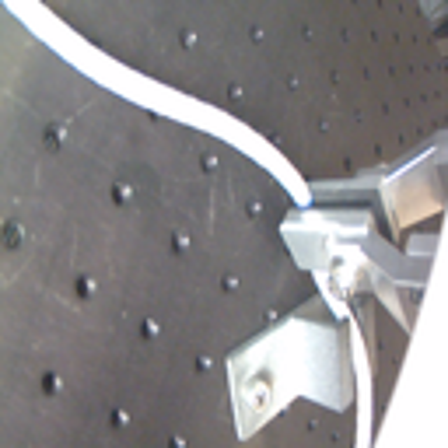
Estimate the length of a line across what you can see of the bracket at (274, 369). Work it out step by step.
True span ≈ 4.8 cm
Edge pixels: (228, 383), (349, 347)
Span in the image = √((349 - 228)² + (383 - 347)²) = 126 px
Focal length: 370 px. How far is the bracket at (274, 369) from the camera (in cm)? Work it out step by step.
Depth = focal length × true span / span in the image = 370 × 4.8 / 126 = 14.1 cm
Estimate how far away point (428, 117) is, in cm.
25.4
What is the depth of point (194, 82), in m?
0.128
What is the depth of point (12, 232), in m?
0.093
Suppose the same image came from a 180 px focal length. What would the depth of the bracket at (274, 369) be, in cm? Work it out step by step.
Depth = focal length × true span / span in the image = 180 × 4.8 / 126 = 6.9 cm
